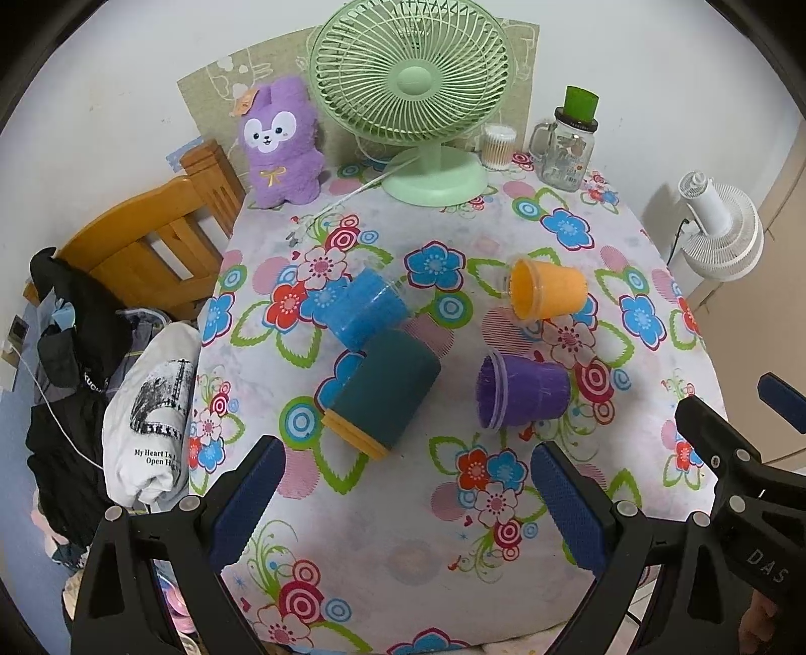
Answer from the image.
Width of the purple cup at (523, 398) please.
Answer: Around 58 mm.
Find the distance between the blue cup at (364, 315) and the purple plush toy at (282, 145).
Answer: Around 321 mm.
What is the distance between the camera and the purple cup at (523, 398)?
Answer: Around 235 mm.
